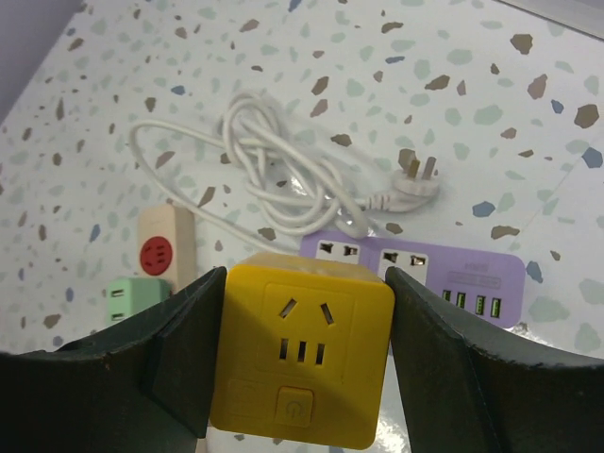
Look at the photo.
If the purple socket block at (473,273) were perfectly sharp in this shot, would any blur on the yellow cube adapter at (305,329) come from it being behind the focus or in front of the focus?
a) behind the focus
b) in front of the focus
b) in front of the focus
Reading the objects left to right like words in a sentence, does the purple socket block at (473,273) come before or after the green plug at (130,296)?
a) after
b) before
a) after
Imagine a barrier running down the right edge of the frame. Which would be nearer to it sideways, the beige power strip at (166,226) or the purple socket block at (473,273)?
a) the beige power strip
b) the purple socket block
b) the purple socket block
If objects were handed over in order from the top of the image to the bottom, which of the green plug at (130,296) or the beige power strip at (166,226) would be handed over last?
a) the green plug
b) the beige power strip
a) the green plug
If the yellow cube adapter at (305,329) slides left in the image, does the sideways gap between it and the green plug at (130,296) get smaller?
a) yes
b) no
a) yes
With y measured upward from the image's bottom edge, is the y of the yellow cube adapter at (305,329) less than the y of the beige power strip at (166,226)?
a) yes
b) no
a) yes
